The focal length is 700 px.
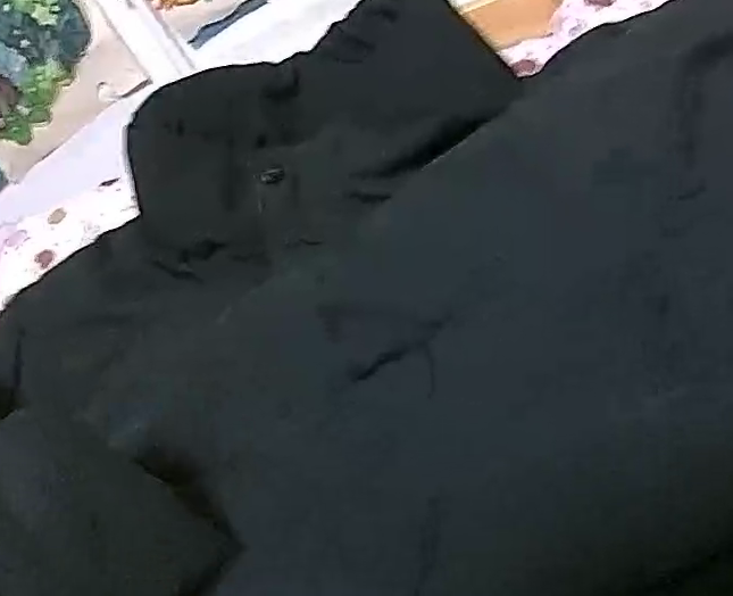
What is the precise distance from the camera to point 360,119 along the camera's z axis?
38.8cm

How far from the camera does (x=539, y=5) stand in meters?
0.58

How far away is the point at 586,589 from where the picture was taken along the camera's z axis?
0.14 meters

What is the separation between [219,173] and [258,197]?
0.096 feet

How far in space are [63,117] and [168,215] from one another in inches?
19.37

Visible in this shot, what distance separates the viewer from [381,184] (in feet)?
1.21

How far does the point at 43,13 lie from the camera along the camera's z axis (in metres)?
0.72

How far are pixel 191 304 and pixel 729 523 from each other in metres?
0.32

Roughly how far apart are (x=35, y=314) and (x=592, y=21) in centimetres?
41.0

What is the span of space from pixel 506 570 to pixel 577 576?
0.058 ft

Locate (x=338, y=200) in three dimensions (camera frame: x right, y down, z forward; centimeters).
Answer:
(-1.6, -5.3, 38.4)

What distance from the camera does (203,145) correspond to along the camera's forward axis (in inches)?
16.12

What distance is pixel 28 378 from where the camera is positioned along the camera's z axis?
408mm

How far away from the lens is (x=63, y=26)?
0.73 meters

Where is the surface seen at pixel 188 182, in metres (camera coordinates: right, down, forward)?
(-0.106, -0.071, 0.410)

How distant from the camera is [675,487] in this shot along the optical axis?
142 mm

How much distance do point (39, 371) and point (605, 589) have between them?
0.37 meters

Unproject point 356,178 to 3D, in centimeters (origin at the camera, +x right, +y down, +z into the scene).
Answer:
(-0.7, -6.5, 38.1)
